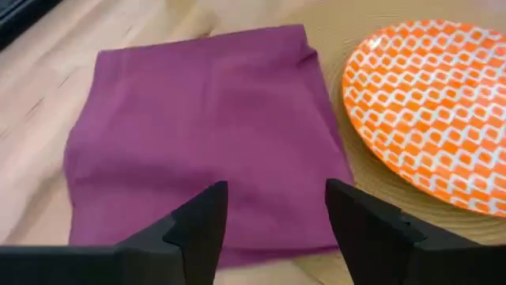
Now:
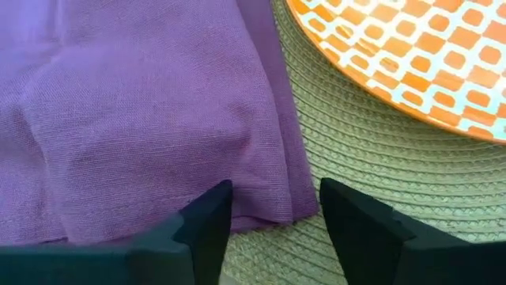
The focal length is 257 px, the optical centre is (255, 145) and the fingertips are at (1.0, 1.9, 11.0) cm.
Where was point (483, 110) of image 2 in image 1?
[463, 191]
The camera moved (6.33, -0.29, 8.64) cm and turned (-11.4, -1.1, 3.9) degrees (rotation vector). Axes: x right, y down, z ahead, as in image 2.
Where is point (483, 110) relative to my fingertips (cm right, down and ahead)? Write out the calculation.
In image 1: (463, 191)
Lens distortion: small, but the parallax is too slight for a reliable depth
Depth ≈ 11.2 cm
Right of the camera ≈ 10.1 cm
Down from the camera ≈ -1.5 cm
Offset = (right, down, depth) - fingertips = (10.1, -1.5, 11.2) - (1.0, 1.9, 11.0) = (9.1, -3.4, 0.2) cm
Would closing now pinch that exact spot? no
